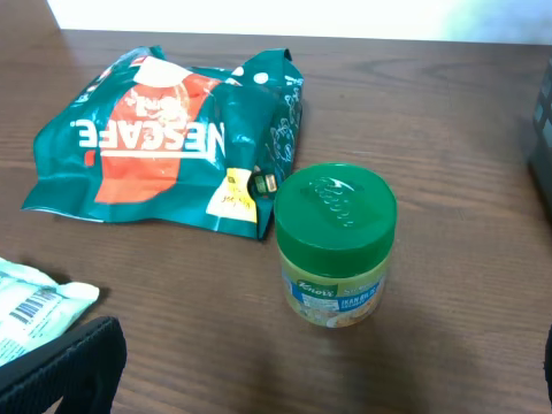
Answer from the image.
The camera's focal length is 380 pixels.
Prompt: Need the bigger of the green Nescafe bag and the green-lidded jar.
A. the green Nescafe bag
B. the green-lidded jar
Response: A

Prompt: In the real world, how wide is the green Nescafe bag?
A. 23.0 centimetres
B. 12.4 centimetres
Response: B

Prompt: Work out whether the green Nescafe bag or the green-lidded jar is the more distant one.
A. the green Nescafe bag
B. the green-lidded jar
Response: A

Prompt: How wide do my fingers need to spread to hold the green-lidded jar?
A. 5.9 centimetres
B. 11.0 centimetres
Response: A

